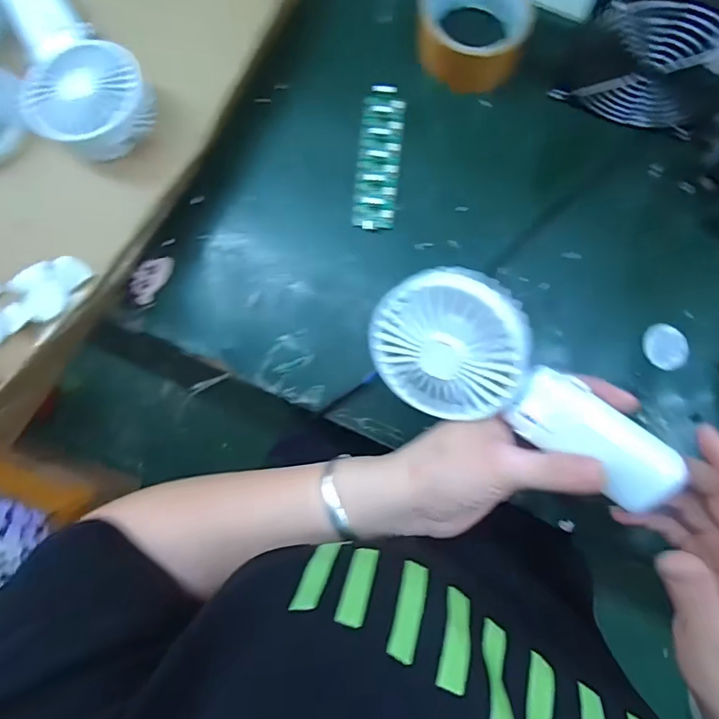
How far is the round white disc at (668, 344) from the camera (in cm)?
37.1
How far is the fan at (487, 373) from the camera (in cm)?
27.9
